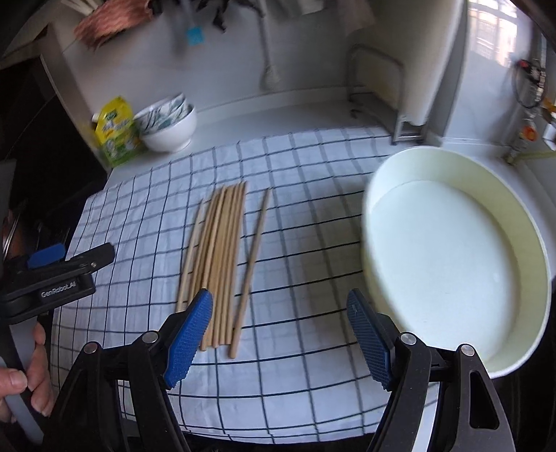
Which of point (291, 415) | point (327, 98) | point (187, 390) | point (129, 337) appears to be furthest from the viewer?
point (327, 98)

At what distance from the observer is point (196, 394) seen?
0.585 feet

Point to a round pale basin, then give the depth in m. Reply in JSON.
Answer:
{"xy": [460, 254], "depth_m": 0.207}

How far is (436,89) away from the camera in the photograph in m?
0.23

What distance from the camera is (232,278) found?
0.26 metres

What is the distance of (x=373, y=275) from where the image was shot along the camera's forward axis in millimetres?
165

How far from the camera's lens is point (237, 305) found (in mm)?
239

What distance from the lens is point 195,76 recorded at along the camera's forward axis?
40.5 cm

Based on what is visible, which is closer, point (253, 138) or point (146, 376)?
point (146, 376)

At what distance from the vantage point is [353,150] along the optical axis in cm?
35.9

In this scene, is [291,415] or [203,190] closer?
[291,415]

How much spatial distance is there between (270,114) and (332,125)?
0.501 ft

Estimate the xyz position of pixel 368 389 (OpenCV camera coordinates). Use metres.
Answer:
(0.090, 0.159, 0.163)

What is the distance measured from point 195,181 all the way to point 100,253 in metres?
0.25

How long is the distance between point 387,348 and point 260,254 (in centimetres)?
21.9

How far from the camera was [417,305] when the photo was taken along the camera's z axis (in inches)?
7.28

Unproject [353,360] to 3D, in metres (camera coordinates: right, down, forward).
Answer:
(0.076, 0.134, 0.185)

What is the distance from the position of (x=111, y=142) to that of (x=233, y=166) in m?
0.39
